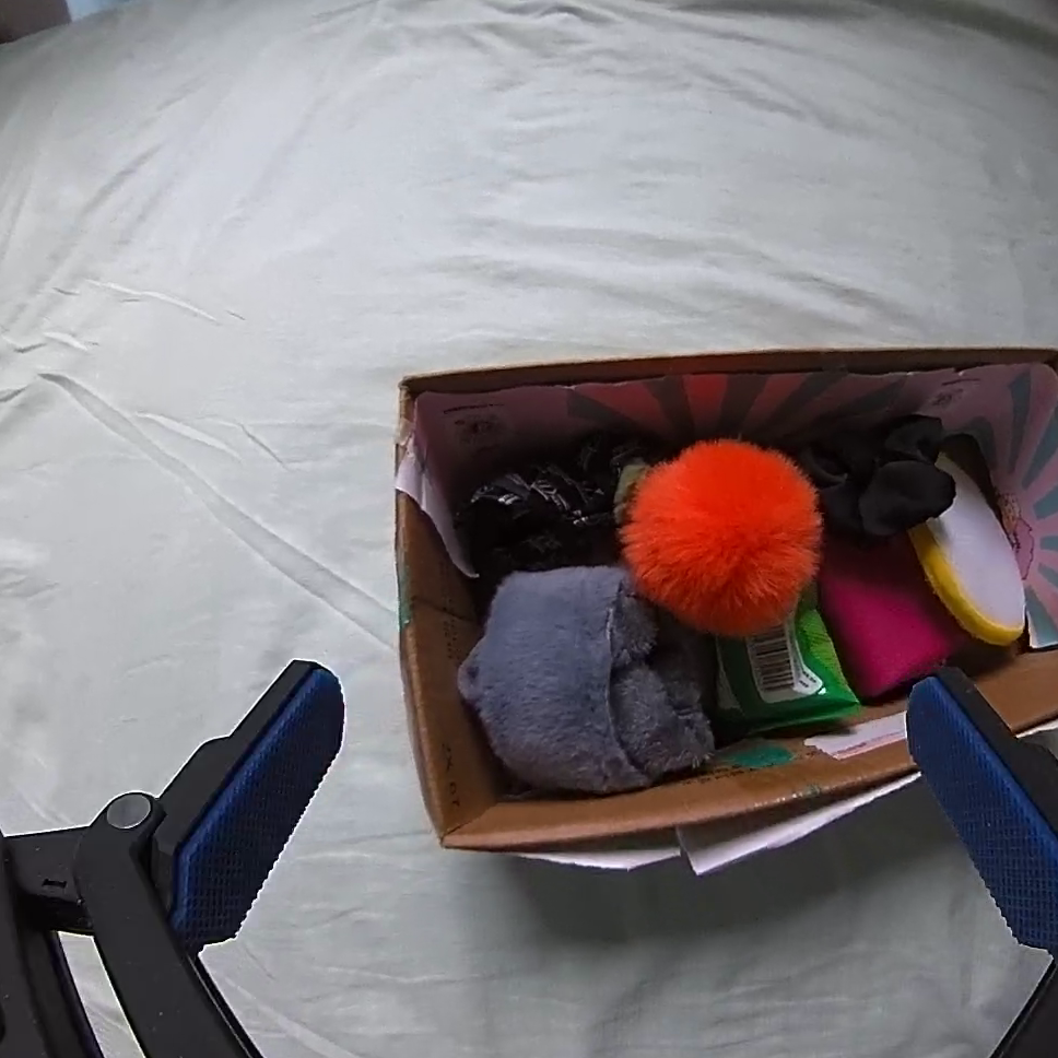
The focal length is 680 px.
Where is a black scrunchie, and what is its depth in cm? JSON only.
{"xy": [884, 489], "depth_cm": 28.0}
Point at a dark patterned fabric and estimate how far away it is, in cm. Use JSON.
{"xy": [529, 509], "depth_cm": 27.7}
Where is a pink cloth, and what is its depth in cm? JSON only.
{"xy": [879, 625], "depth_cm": 29.3}
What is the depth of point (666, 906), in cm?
27.8
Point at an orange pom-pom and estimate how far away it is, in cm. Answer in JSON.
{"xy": [721, 536], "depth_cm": 23.4}
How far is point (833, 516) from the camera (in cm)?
28.6
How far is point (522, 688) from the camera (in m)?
0.23
